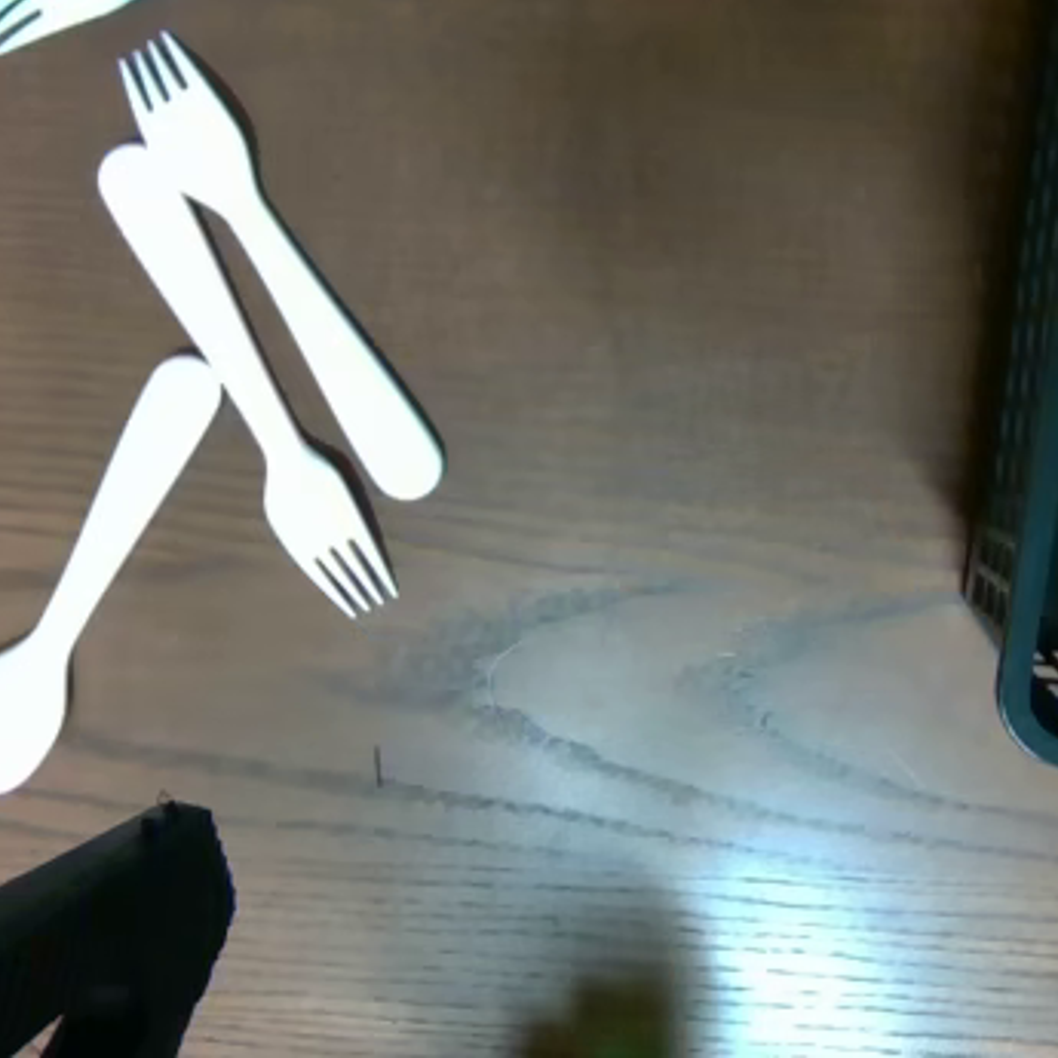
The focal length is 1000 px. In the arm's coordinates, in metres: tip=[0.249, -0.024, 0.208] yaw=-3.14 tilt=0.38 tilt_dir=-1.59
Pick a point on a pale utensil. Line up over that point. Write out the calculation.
Pale utensil: at (194, 136)
Where the gripper would land: (668, 561)
Gap right in the image ≈ -0.146 m
Gap up in the image ≈ 0.129 m
Image right, in the arm's axes = (cos(yaw), sin(yaw)) = (cos(-3.14), sin(-3.14)) = (-1.000, -0.002)
Image up, in the arm's axes = (-sin(yaw), cos(yaw)) = (0.002, -1.000)
Move = gap right * image right + gap up * image up = -0.146 * (-1.000, -0.002) + 0.129 * (0.002, -1.000) = (0.146, -0.129) m
New position = tip + move = (0.249, -0.024) + (0.146, -0.129) = (0.395, -0.153) m
Length of the move = sqrt(0.146^2 + (-0.129)^2) = 0.195 m
Lined up to begin with (within 0.02 m)? 0.195 >= 0.02, so no
